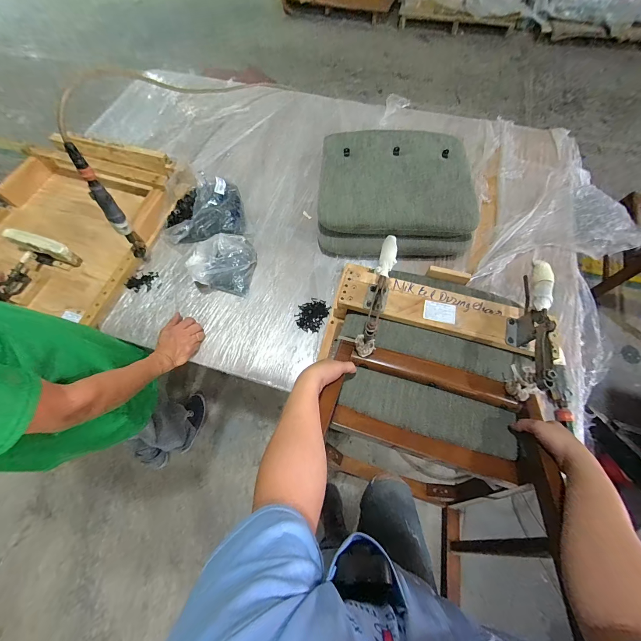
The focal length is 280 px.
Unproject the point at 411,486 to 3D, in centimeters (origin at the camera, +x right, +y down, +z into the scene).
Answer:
(25.4, 46.2, 78.9)

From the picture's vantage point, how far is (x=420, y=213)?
2.468 feet

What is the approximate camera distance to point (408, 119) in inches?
43.46

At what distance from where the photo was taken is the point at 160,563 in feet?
3.762

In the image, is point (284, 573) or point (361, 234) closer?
point (284, 573)

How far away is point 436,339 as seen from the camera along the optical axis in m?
0.656

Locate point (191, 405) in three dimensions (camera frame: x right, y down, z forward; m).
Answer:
(-0.629, 0.414, 1.388)

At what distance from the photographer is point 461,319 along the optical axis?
65.1 cm

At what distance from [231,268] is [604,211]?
1113 millimetres

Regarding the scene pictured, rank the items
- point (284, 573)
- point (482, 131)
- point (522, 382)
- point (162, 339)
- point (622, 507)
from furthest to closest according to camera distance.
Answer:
point (482, 131), point (162, 339), point (522, 382), point (622, 507), point (284, 573)

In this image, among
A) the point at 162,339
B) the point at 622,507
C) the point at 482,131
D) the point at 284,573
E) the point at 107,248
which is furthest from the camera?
the point at 482,131

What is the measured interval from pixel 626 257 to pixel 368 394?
4.984 feet

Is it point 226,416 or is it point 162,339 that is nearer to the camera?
point 162,339

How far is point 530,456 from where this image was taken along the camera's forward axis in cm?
55.8

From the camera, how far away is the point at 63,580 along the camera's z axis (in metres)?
1.180

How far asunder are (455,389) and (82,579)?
1672 mm

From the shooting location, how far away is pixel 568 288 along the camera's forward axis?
2.597 ft

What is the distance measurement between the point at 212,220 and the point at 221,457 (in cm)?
109.9

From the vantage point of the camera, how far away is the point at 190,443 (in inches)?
52.85

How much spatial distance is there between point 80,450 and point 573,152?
1760 mm

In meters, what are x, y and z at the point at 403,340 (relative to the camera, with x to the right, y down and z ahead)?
(0.196, 0.047, 0.667)

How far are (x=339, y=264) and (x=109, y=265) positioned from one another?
2.303ft

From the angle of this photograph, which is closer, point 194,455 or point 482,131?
point 482,131
